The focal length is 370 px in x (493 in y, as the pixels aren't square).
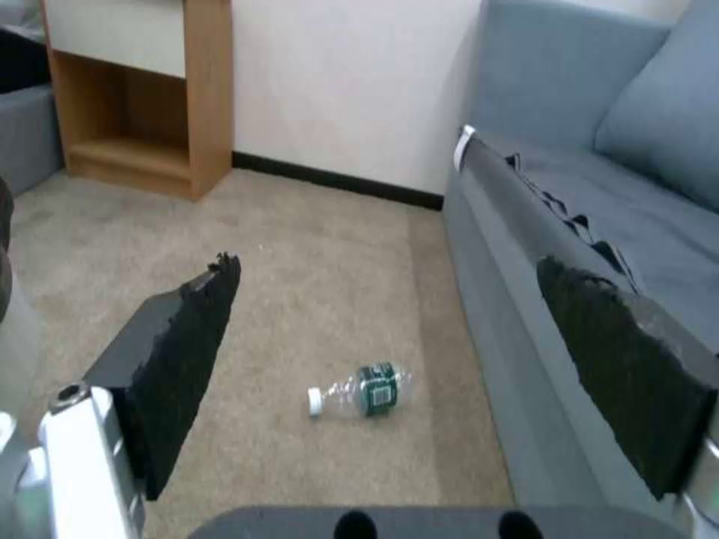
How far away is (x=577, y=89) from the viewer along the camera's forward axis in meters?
1.088

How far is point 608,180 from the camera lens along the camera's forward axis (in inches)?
27.88

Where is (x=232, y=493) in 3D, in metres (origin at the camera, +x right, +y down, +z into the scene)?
(-0.173, 0.225, 0.487)

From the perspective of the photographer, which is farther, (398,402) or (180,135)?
(180,135)

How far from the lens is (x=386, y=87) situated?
1291 mm

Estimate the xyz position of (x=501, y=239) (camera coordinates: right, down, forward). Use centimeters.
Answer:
(26.1, -4.4, 67.4)

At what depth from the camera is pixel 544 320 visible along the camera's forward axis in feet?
1.605

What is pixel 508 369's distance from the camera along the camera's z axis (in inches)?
23.49

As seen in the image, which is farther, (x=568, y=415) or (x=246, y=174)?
(x=246, y=174)

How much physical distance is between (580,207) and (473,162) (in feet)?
1.293

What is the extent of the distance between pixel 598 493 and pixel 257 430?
17.68 inches

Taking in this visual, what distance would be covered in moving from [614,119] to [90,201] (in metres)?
1.489

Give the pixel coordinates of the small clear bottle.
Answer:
[359,391]

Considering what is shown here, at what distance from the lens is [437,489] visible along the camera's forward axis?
54.4cm

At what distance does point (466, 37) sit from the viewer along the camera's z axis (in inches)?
48.09

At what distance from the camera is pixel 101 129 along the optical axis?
3.944 ft

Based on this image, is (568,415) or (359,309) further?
(359,309)

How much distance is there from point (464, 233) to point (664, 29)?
2.388ft
